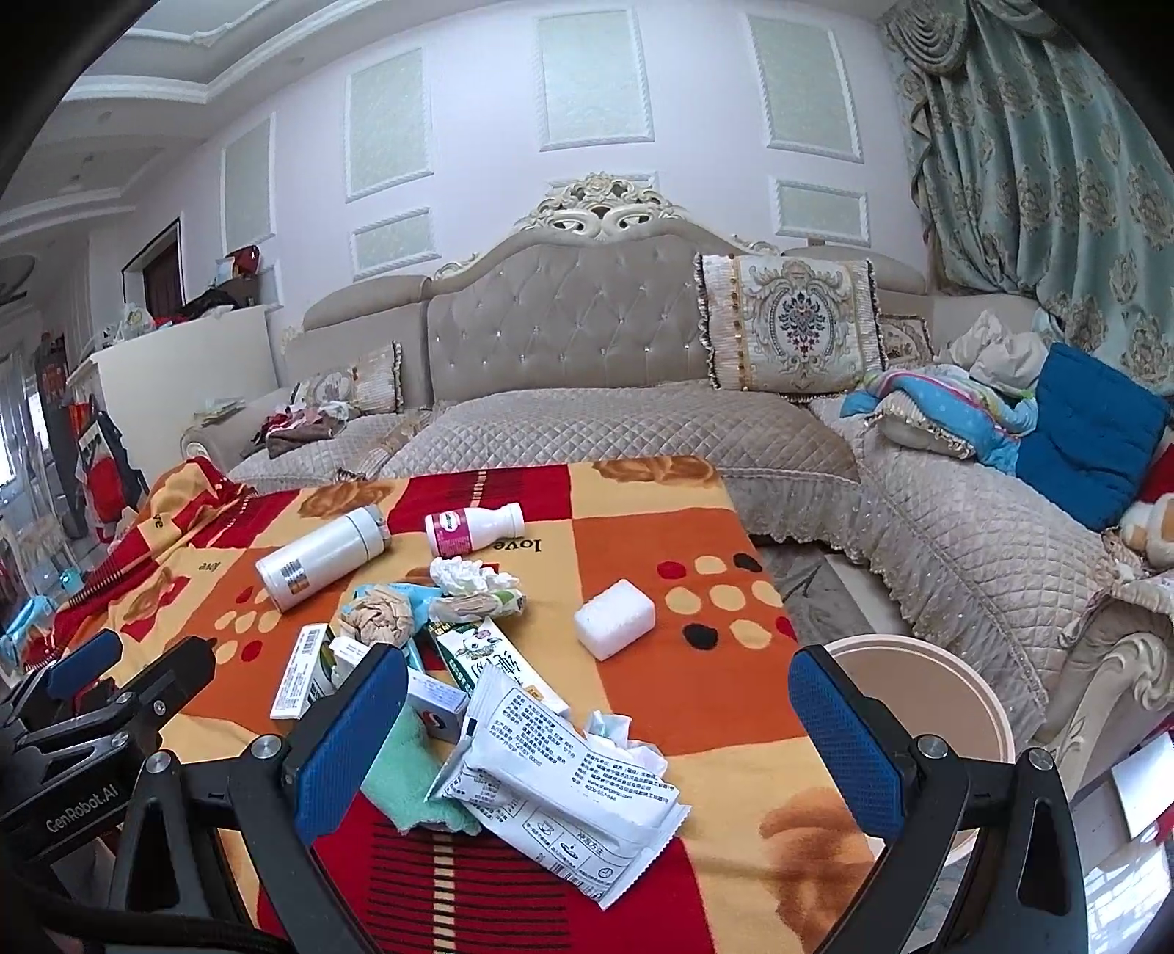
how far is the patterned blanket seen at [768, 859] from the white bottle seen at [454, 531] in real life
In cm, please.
41.5 centimetres.

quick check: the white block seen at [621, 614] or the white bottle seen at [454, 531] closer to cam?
The white block.

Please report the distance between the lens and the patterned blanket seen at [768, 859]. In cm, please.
18.3 centimetres.

